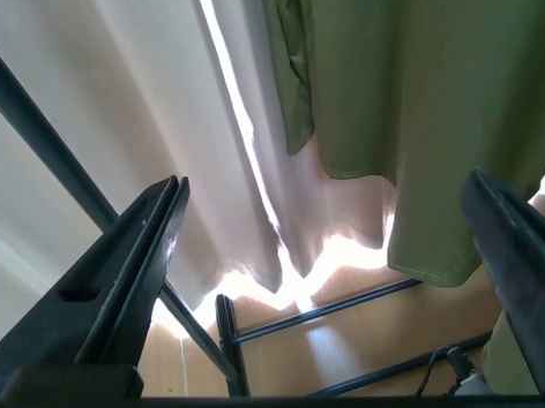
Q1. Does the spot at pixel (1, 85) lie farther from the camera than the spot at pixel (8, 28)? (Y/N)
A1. N

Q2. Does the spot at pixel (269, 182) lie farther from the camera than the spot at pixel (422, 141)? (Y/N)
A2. Y

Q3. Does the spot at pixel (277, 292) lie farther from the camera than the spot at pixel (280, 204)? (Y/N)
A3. Y

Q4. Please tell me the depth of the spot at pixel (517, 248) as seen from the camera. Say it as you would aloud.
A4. four inches

